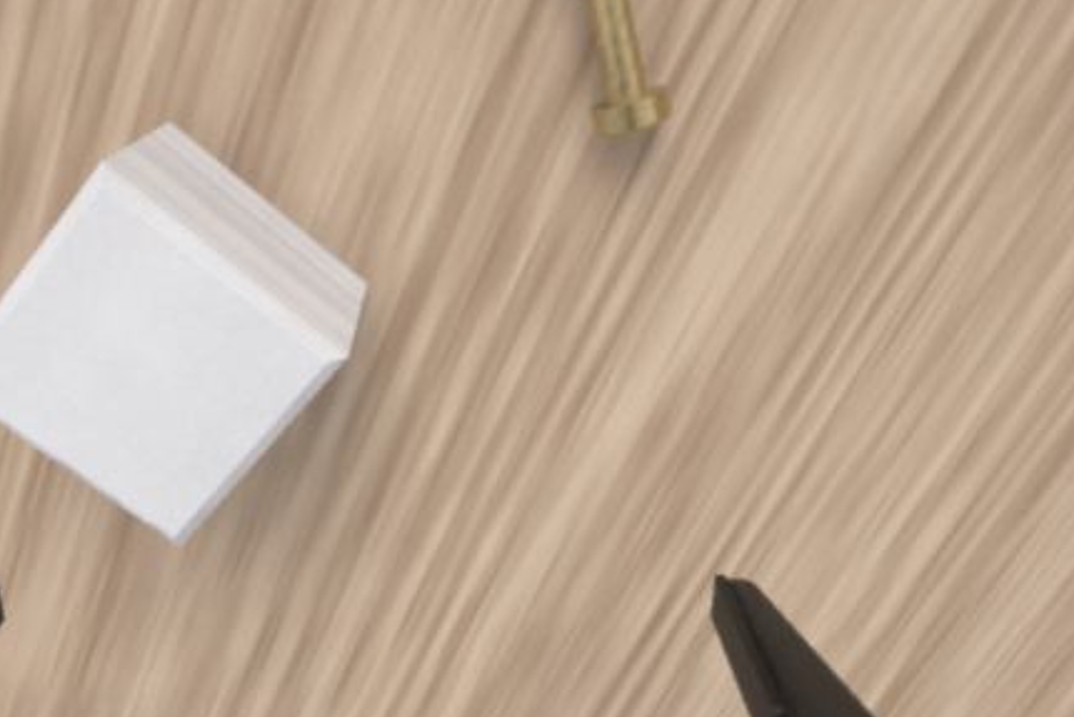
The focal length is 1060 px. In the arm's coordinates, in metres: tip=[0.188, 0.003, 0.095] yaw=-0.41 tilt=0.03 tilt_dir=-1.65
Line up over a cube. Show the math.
Cube: at (163, 333)
Going straight down, the gripper lands at: (388, 393)
Gap right in the picture ≈ -0.021 m
Gap up in the picture ≈ 0.019 m
Picture right, in the arm's axes = (cos(yaw), sin(yaw)) = (cos(-0.41), sin(-0.41)) = (0.917, -0.399)
Picture up, in the arm's axes = (-sin(yaw), cos(yaw)) = (0.399, 0.917)
Move = gap right · picture right + gap up · picture up = -0.021 · (0.917, -0.399) + 0.019 · (0.399, 0.917) = (-0.012, 0.026) m
Goal = tip + move = (0.188, 0.003) + (-0.012, 0.026) = (0.176, 0.029) m
Distance to move = √((-0.012)² + 0.026²) = 0.029 m
Already lined up (within 0.02 m)? 0.029 ≥ 0.02, so no
